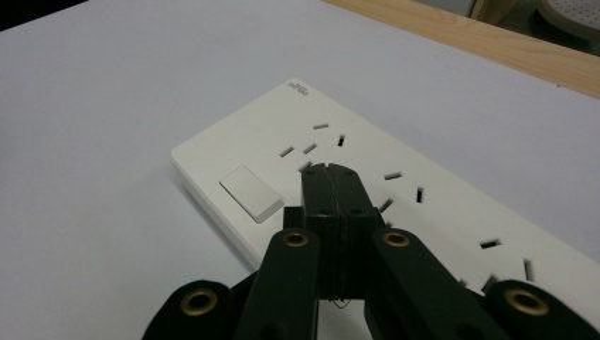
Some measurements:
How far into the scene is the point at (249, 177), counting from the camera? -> 13.6 centimetres
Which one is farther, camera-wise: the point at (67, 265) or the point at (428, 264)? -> The point at (67, 265)
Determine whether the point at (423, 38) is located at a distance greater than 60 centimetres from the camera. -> No
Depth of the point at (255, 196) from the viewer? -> 12.9 centimetres
